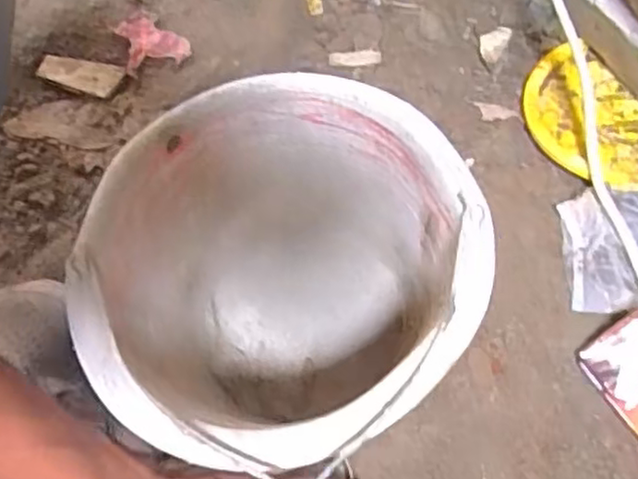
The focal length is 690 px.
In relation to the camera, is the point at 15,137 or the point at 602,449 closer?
the point at 602,449

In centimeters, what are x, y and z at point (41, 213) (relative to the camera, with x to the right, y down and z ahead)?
(-25.2, -2.4, 63.6)

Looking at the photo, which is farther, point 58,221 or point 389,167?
point 58,221

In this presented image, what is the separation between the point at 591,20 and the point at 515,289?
0.28 metres

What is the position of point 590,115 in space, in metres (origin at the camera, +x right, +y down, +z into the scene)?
(0.262, -0.119, 0.647)

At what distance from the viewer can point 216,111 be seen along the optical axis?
474 millimetres

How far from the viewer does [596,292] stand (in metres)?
0.55

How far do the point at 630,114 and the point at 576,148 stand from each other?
2.85 inches

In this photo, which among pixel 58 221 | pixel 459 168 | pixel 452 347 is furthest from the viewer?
pixel 58 221

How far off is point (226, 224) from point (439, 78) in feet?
0.93

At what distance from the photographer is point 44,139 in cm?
67.2

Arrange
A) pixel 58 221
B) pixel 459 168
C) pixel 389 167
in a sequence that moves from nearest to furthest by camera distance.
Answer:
pixel 459 168, pixel 389 167, pixel 58 221

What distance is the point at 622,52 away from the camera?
24.83 inches

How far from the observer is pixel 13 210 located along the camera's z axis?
640mm

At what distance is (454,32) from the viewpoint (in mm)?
713

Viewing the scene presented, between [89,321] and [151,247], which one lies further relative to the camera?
[151,247]

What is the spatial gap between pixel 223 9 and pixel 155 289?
384 mm

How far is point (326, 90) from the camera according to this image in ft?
1.52

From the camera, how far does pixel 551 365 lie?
531mm

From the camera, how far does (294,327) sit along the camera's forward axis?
1.836ft

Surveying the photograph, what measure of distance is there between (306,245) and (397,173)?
0.12 meters

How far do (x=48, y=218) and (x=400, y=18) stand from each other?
0.41 m

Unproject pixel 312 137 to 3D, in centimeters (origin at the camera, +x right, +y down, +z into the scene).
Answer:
(-0.5, -7.5, 50.7)
